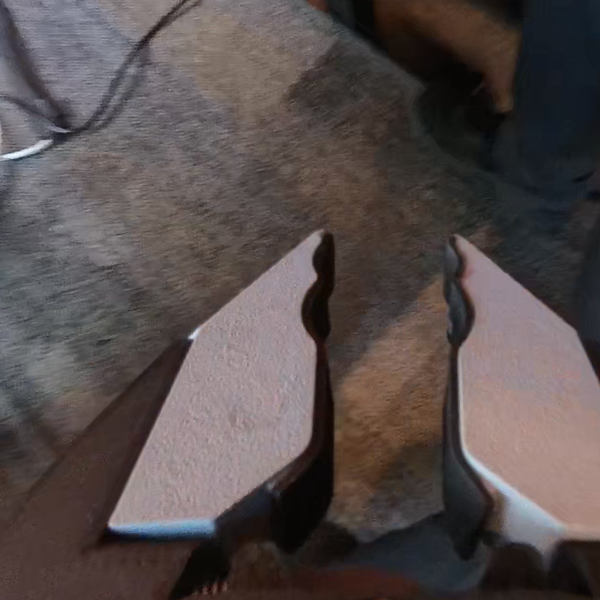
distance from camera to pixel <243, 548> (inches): 2.6
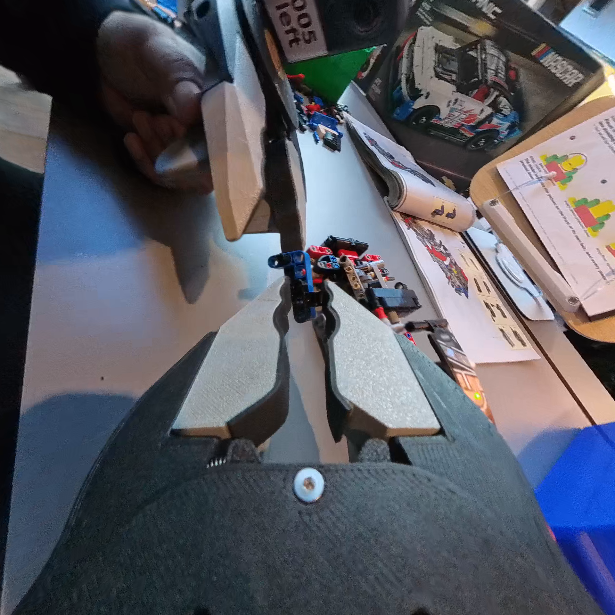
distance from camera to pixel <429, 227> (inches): 16.7
